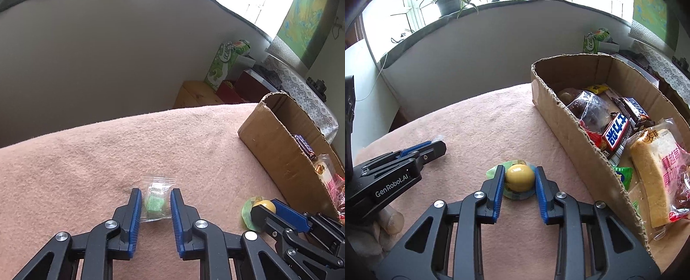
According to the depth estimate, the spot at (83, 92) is 21.3 inches from the camera.
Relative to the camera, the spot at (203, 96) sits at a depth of 30.0 inches.
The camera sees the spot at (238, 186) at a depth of 6.4 inches.
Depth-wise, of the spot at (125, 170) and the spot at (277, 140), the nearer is the spot at (125, 170).
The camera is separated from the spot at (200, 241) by 2.7 inches.
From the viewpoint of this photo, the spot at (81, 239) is 2.4 inches away.
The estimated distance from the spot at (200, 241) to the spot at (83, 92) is 24.9 inches.
